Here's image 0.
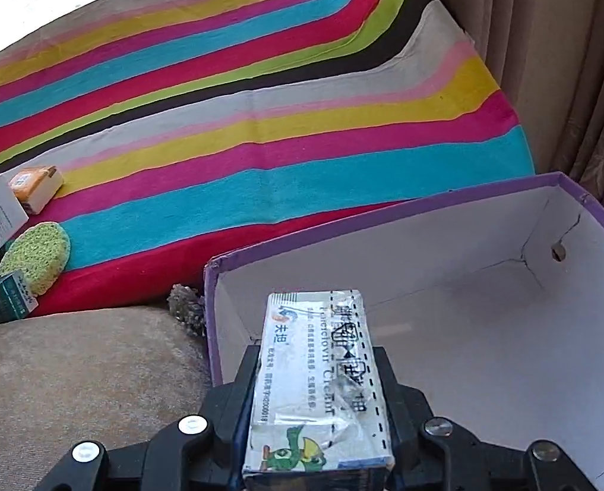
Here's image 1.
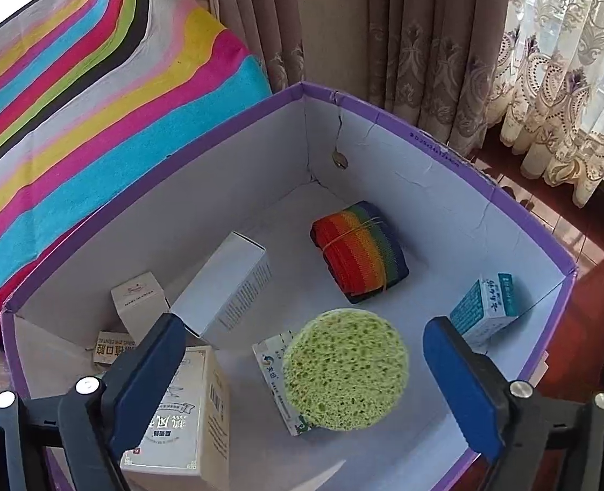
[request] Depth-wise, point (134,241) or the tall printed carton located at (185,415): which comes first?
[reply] the tall printed carton located at (185,415)
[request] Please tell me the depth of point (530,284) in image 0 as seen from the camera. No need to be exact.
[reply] 32 centimeters
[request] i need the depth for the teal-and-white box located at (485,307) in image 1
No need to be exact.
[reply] 19 centimeters
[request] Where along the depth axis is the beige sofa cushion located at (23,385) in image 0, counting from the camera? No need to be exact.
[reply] 13 centimeters
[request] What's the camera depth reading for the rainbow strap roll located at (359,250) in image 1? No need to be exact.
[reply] 26 centimeters
